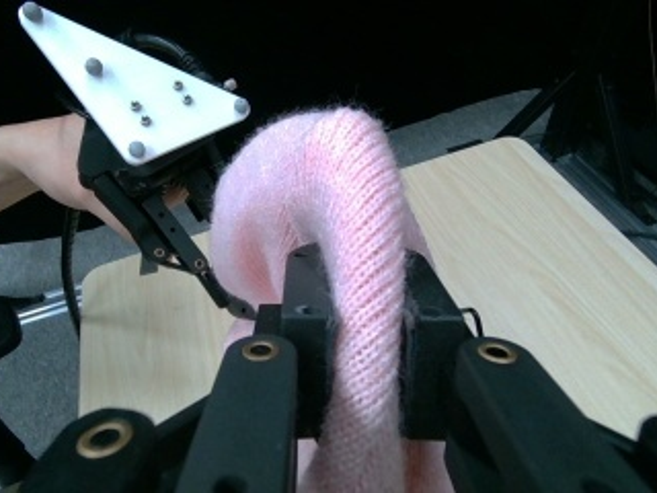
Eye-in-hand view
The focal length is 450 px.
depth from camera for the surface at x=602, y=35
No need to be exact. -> 46 inches.
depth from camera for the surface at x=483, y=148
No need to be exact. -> 24 inches.
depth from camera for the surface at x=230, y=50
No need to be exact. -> 40 inches.
